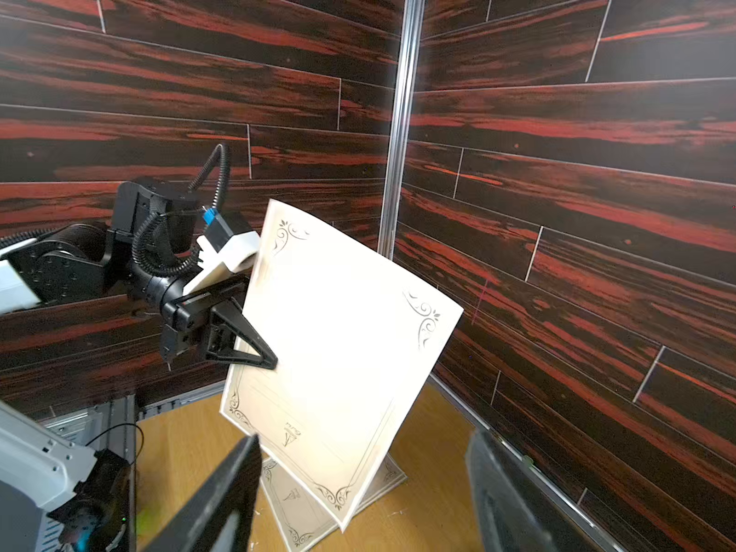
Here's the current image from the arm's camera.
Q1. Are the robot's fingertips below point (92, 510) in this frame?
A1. no

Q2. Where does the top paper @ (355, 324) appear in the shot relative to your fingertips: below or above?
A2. above

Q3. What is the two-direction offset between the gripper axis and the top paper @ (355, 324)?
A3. left 0.1 inches, then down 3.0 inches

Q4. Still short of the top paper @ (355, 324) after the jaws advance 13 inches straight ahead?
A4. no

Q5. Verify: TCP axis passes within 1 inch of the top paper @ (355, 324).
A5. no

